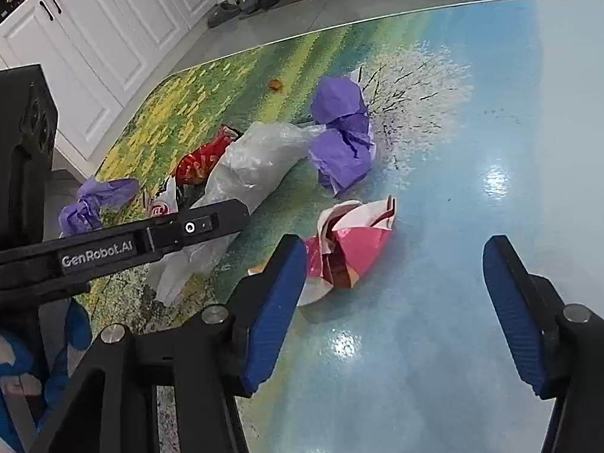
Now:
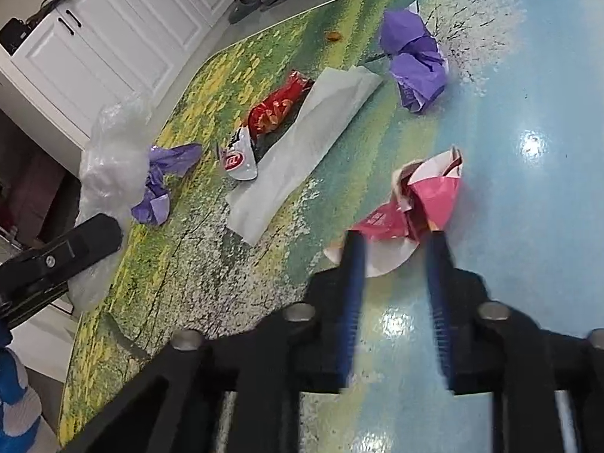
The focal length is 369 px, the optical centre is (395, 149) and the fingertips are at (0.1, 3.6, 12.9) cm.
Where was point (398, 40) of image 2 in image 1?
[329, 112]
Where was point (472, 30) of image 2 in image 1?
[411, 104]
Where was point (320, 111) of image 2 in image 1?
[244, 172]
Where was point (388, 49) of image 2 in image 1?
[318, 118]
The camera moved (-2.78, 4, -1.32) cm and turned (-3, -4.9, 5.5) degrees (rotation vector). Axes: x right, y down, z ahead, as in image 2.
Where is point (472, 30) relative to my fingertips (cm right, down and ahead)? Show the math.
Match in image 1: (411, 104)
Lens distortion: too large to triangulate
Depth by eye: about 24.4 cm
Right of the camera: about 5.4 cm
Down from the camera: about -8.2 cm
Offset = (right, down, depth) - fingertips = (5.4, -8.2, 24.4) - (0.1, 3.6, 12.9) = (5.3, -11.8, 11.5) cm
If I closed now, would that point be between the fingertips? no
